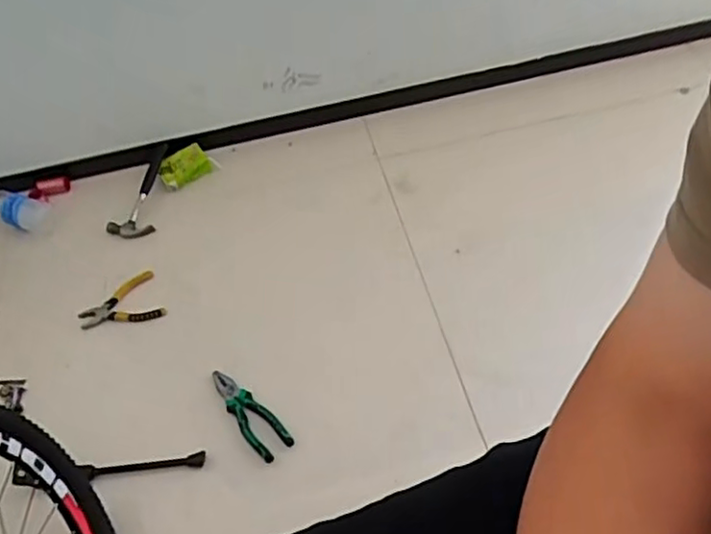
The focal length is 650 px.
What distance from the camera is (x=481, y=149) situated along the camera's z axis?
4.402 ft

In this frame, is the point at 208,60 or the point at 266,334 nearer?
the point at 266,334

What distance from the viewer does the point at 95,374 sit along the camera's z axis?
110.2 cm

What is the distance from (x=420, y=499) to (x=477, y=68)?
1.055 metres

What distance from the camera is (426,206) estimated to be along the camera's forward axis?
1.278 m

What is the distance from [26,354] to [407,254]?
0.704m

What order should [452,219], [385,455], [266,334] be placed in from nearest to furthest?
[385,455]
[266,334]
[452,219]

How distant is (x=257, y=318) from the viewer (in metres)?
1.155

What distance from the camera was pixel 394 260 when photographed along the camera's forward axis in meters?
1.200

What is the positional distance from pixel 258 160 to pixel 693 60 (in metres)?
0.897

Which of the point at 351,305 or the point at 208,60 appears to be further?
the point at 208,60

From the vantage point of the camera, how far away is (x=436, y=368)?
1097mm

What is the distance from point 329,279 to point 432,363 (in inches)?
9.65

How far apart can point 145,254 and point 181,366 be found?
0.272 meters

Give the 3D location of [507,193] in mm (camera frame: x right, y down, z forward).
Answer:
(300, -145, 1279)

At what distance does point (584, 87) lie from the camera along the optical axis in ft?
4.342

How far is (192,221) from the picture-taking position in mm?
1275

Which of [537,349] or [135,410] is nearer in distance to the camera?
[135,410]

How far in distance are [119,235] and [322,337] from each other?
0.469 metres

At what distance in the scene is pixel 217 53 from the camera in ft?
4.189

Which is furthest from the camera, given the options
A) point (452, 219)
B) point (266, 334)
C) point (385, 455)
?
point (452, 219)

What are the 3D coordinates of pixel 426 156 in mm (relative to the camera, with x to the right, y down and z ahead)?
(147, -231, 1351)

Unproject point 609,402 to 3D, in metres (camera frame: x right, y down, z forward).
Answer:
(0.135, 0.072, 0.345)
